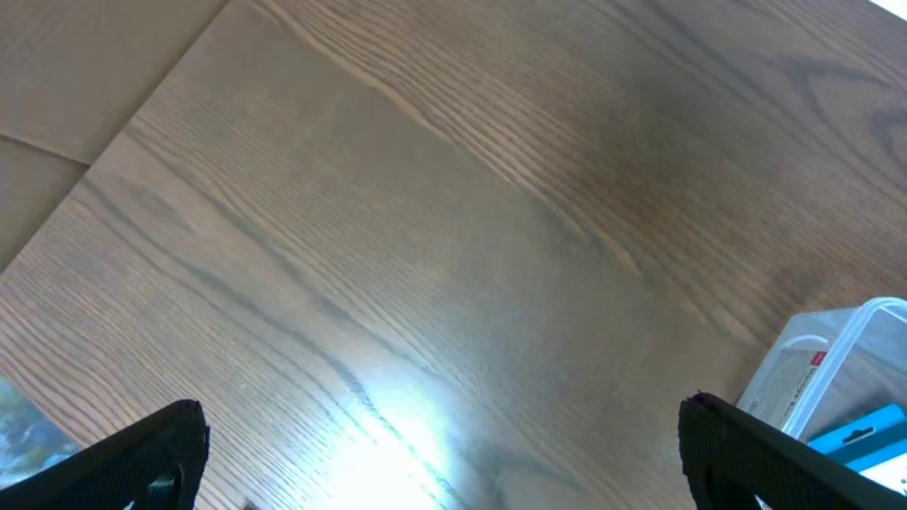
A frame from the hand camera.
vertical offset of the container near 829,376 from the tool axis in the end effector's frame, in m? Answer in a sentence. The gripper's vertical error to the container near 829,376, expressed in its own frame, is 0.136 m down.
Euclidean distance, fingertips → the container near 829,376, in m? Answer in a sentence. The container near 829,376 is located 0.333 m from the end effector's fingertips.
